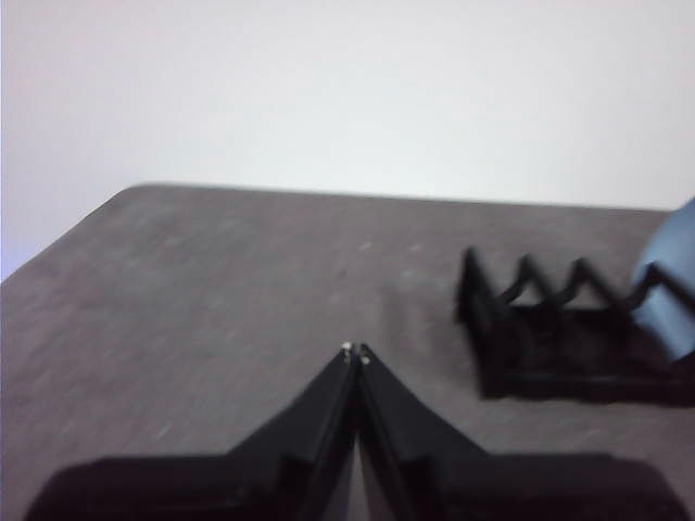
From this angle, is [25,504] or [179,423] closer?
[25,504]

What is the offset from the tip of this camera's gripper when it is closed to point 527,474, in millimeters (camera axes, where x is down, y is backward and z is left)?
(-4, 79, -19)

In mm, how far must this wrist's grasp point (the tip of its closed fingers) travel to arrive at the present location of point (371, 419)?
38

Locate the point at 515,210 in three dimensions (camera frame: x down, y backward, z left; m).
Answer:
(-0.082, -0.784, -0.253)

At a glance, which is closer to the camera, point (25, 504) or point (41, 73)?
point (25, 504)

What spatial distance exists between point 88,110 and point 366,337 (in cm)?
58.6

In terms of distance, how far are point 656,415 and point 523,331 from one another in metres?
0.116

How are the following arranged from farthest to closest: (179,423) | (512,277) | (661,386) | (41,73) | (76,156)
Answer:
(76,156) > (41,73) > (512,277) > (661,386) > (179,423)

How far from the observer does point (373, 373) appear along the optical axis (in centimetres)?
11.0

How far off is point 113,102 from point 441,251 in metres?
0.536

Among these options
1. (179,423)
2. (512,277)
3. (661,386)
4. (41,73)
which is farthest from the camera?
(41,73)

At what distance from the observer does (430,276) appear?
0.572m

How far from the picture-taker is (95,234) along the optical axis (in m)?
0.609

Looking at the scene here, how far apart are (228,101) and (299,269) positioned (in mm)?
335

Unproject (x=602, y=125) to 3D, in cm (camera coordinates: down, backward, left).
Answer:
(-20.9, -76.2, -37.9)

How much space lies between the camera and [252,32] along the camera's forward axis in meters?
0.706

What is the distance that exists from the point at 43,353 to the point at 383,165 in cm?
54.1

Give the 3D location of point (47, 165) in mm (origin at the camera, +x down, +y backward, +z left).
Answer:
(-151, -781, 486)

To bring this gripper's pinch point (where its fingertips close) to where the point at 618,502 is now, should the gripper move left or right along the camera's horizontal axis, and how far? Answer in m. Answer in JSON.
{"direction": "right", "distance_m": 0.028}

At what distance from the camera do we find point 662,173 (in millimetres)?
799

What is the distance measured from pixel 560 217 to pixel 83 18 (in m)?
0.754

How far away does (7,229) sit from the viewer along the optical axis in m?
0.824

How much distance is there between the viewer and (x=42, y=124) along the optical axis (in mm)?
753

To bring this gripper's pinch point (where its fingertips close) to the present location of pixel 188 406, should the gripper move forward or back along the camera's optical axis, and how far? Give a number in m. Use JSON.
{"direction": "forward", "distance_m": 0.233}

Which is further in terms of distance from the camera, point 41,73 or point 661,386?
point 41,73

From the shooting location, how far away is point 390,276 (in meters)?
0.566

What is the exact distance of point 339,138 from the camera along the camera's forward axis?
0.774 metres
